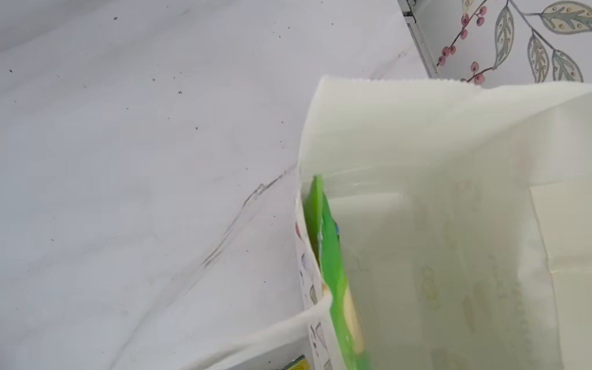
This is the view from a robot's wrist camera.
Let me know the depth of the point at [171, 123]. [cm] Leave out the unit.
39.8
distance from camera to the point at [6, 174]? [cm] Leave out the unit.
34.3
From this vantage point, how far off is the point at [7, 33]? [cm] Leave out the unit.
37.7
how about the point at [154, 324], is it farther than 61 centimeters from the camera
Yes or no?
No.
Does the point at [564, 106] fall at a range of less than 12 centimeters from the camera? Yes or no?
No.
